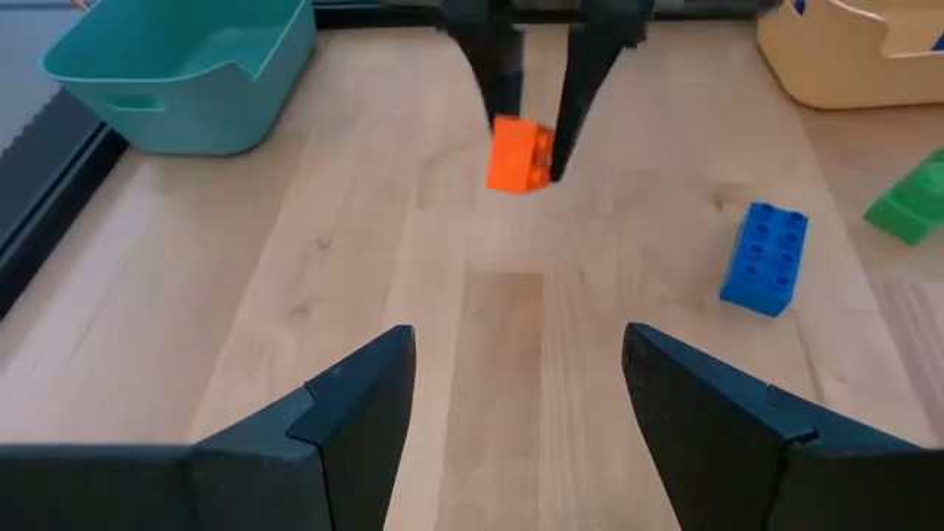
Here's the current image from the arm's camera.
Q1. Is the blue block near (769, 248) the wrong answer to 'which is more to the left in this image, the blue block near (769, 248) or the orange block near (519, 170)?'
A1. yes

Q2. Shifting the gripper to the camera's right: is that moving closer to the blue block near (769, 248)?
A2. yes

